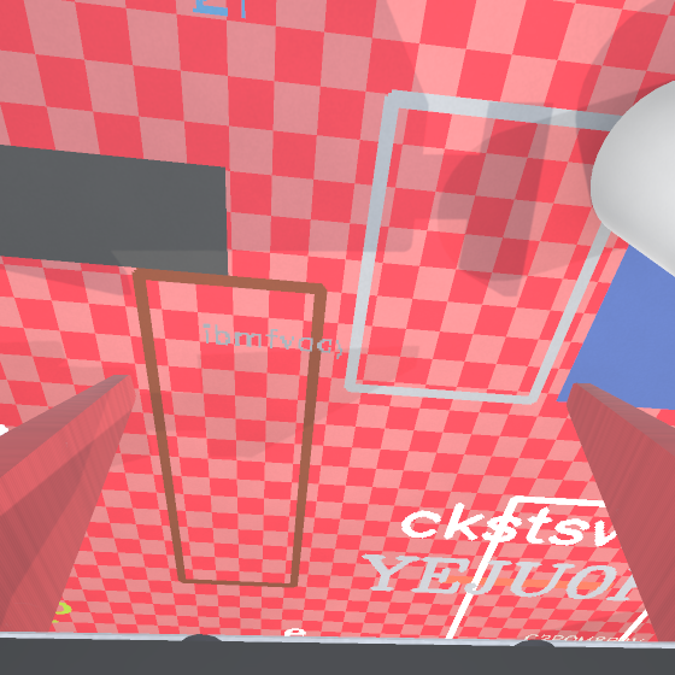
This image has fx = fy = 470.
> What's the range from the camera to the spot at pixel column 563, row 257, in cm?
12.2 centimetres
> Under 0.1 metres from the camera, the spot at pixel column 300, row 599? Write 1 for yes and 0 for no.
0
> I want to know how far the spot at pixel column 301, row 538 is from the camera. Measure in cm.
18.7 centimetres
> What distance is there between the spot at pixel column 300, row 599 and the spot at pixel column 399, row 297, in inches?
6.2 inches
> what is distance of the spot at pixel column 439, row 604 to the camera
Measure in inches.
8.5 inches
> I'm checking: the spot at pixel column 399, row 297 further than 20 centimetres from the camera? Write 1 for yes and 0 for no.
0
